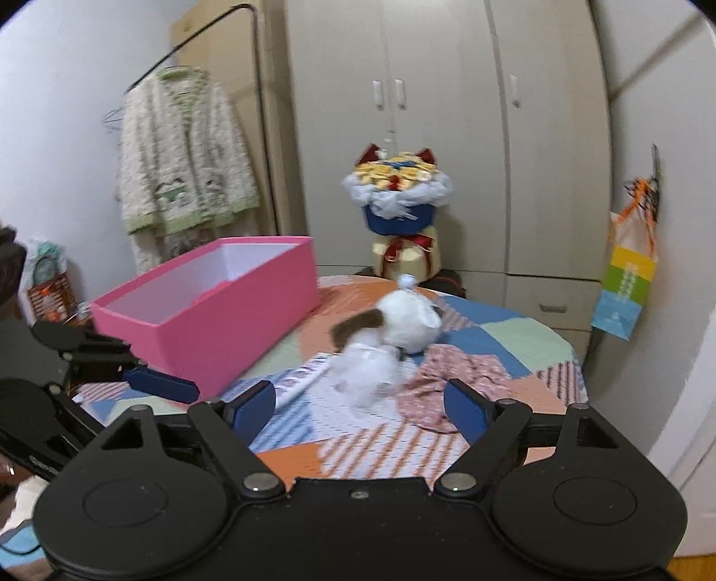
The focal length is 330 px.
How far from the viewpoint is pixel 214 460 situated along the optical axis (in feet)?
0.21

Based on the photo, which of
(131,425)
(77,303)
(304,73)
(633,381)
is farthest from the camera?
(77,303)

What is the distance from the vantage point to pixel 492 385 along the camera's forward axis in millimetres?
292

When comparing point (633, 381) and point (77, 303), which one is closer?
point (633, 381)

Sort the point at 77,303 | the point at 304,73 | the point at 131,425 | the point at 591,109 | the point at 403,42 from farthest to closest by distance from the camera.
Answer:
the point at 77,303
the point at 304,73
the point at 403,42
the point at 591,109
the point at 131,425

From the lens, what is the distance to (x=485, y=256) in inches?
39.64

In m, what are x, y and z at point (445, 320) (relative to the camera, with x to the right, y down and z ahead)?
(0.123, 0.013, 0.461)

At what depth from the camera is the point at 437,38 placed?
0.74 meters

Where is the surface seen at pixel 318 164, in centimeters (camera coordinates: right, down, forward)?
(-13.6, -50.7, 107.1)

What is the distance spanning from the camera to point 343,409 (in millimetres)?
312

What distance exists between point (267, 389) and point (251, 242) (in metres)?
0.46

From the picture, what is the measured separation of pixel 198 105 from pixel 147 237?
0.54 metres

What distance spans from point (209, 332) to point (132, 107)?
3.519 ft

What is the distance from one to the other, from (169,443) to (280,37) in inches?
62.04

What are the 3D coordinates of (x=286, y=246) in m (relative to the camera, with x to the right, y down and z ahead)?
(-0.112, -0.101, 0.506)

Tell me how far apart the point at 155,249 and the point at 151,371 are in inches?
41.53

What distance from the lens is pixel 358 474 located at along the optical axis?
0.786ft

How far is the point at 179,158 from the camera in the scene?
0.97 meters

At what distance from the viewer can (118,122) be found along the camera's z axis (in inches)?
41.41

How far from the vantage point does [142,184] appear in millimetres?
884

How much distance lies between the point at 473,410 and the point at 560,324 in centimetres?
111.0

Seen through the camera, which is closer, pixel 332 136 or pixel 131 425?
pixel 131 425

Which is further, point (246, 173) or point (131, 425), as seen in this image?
point (246, 173)
